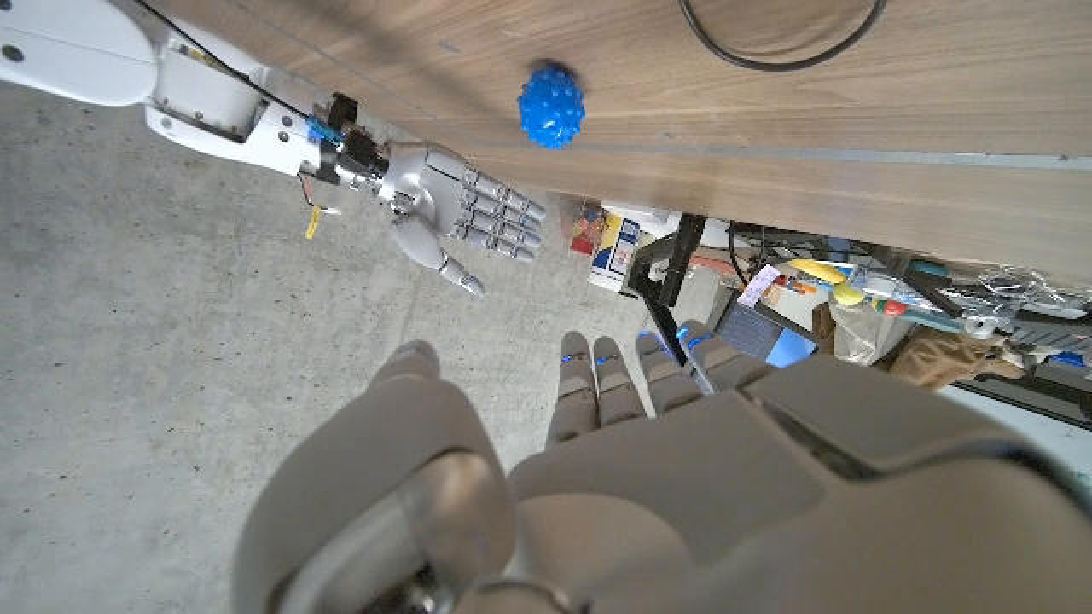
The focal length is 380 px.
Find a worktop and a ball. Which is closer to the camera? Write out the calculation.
Worktop: at (956, 77), depth ≈ 20.4 cm
Ball: at (550, 103), depth ≈ 32.4 cm
Depths: 20.4 < 32.4
Closer to the camera: worktop
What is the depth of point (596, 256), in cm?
113.7
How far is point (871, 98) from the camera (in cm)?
24.0
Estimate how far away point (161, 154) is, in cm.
60.4
